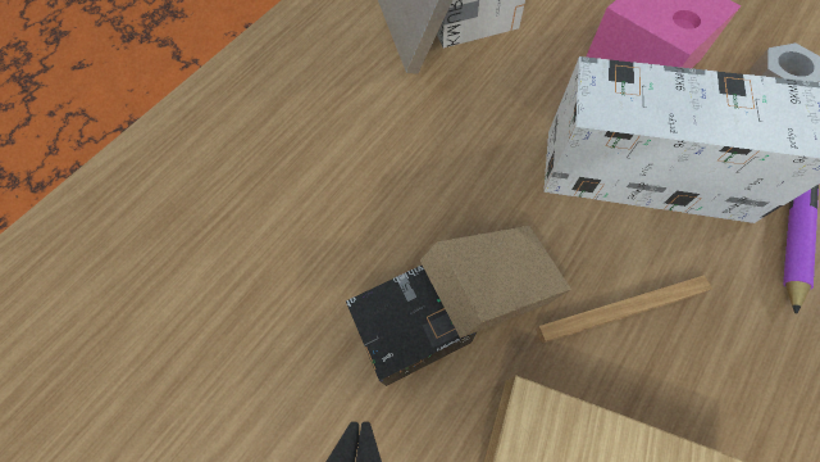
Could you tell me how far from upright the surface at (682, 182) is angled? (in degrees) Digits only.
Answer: 0
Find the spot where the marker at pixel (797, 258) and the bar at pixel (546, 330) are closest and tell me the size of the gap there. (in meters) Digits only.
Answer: 0.047
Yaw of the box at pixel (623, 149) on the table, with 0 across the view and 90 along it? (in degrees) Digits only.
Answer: 11
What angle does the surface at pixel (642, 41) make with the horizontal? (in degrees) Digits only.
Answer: 90
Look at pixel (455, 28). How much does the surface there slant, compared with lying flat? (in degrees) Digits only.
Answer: 90
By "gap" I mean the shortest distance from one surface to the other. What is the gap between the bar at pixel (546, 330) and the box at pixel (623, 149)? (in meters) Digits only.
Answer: 0.048
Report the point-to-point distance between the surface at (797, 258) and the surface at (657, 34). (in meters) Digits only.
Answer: 0.173
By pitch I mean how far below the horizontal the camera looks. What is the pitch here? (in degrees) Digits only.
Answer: 66
